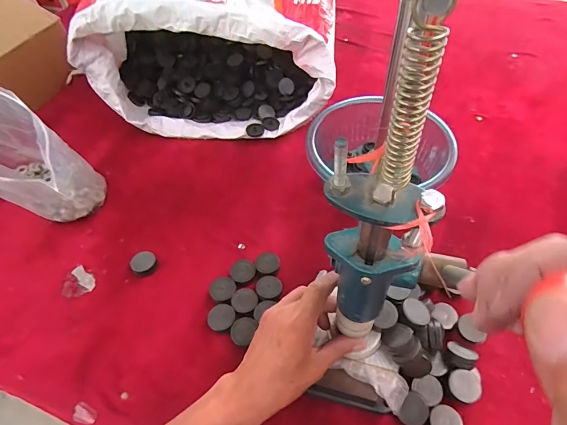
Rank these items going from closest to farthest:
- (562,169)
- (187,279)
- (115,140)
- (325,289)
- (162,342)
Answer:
1. (325,289)
2. (162,342)
3. (187,279)
4. (562,169)
5. (115,140)

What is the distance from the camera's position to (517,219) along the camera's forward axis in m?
0.542

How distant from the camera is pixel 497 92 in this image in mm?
725

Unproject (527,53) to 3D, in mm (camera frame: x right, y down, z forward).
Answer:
(563, -365, 816)

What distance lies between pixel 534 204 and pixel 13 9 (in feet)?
3.410

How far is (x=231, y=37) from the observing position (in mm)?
605

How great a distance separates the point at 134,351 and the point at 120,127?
0.414 m

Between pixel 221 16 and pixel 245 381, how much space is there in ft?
1.732

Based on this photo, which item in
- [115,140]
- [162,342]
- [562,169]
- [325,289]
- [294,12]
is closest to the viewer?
[325,289]

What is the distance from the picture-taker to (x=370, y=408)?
387 millimetres

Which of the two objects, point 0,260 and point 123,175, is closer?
point 0,260

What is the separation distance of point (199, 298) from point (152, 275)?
0.080 m

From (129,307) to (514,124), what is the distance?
28.10 inches

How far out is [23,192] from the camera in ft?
1.835

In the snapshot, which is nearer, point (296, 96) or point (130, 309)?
point (130, 309)

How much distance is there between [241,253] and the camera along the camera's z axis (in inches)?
21.07

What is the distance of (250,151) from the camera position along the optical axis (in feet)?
2.198

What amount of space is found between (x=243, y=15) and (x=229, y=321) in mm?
468

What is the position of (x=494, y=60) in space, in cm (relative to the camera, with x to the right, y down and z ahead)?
(47.5, -34.1, 80.0)

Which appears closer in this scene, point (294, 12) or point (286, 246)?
point (286, 246)

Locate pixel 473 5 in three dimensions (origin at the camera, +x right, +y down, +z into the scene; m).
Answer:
(0.526, -0.572, 0.988)

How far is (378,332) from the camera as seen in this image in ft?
1.290

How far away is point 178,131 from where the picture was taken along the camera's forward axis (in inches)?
26.81
